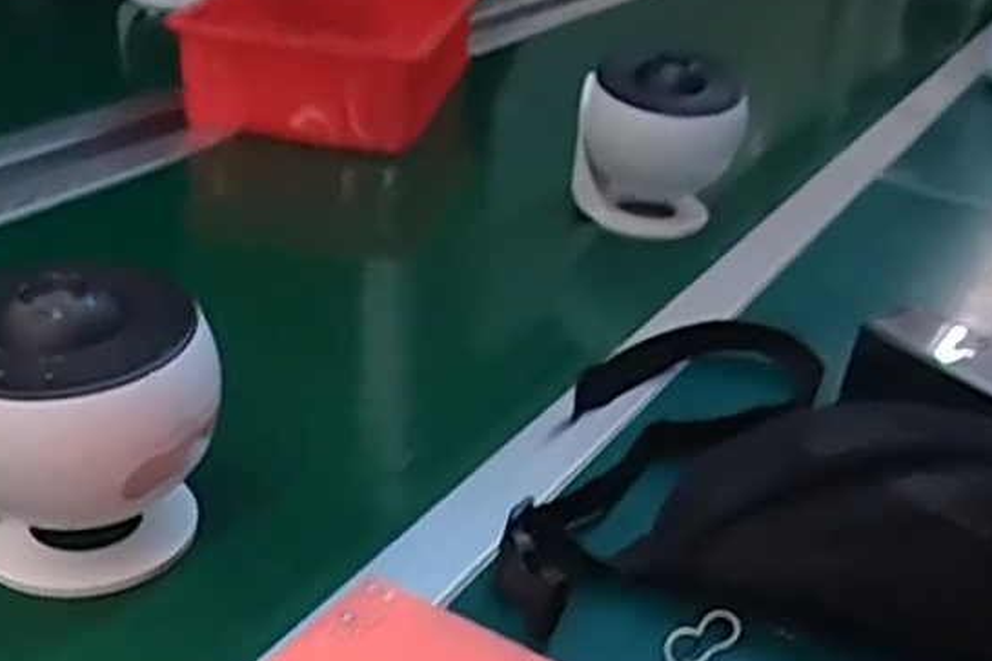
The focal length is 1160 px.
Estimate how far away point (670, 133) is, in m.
0.811
